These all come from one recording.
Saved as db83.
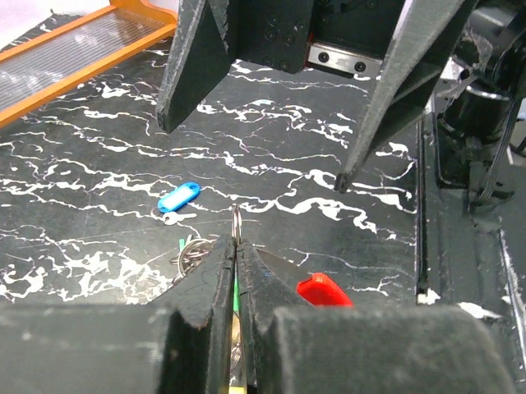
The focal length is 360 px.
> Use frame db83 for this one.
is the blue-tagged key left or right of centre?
left
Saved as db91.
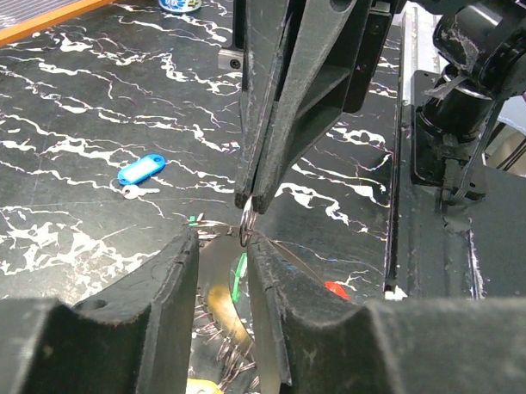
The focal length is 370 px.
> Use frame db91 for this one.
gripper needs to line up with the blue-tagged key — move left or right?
left
